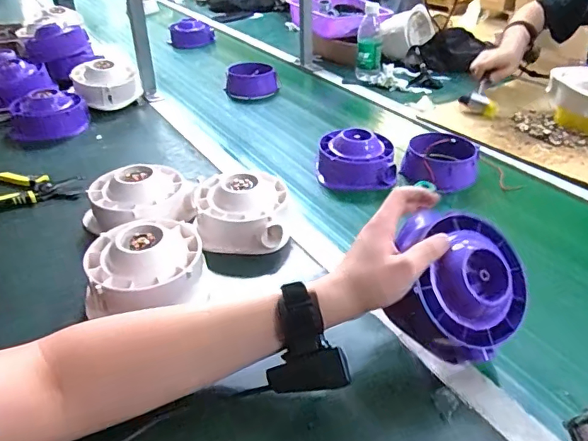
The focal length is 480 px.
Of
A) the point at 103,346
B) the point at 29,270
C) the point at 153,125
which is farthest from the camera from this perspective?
the point at 153,125

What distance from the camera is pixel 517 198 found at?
0.760 m

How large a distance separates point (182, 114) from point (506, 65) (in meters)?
0.753

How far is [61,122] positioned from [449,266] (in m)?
0.786

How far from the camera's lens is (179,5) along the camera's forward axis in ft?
6.395

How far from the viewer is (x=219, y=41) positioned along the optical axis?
5.033ft

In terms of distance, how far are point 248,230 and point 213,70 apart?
0.836 metres

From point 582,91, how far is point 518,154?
20.4 cm

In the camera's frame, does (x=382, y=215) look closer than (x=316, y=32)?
Yes

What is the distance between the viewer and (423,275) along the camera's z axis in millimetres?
451

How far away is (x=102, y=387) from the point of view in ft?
1.346

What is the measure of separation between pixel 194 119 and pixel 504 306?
757 millimetres

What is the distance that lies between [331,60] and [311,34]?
0.097 meters

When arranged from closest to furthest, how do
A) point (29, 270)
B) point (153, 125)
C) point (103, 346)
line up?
1. point (103, 346)
2. point (29, 270)
3. point (153, 125)

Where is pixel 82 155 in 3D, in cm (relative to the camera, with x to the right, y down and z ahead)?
(-38.1, -11.9, 86.0)

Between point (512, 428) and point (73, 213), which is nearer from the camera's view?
point (512, 428)

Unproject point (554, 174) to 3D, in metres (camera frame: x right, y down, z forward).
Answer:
(0.449, -0.080, 0.811)

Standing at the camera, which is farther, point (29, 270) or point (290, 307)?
point (29, 270)

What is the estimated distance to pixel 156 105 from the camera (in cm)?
106.9

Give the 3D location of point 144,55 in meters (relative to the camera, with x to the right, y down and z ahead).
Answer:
(-0.361, -0.400, 1.123)

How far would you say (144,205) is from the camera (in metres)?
0.640

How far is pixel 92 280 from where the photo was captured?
0.526 metres

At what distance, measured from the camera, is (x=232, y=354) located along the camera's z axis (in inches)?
17.28
